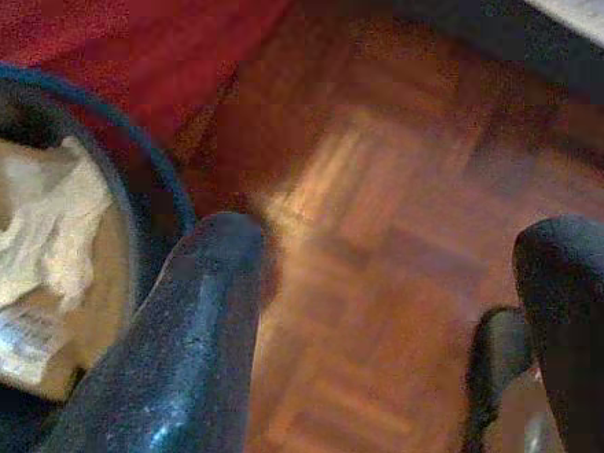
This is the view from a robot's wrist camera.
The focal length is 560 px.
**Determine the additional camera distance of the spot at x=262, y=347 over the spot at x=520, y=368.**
3.5 inches farther.

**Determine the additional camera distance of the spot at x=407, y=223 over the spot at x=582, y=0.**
10.1 inches farther.

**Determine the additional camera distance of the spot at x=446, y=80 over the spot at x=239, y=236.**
21.4 inches farther.

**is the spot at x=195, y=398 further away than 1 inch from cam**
yes

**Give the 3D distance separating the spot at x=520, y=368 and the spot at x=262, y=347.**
About 11.5 inches apart.

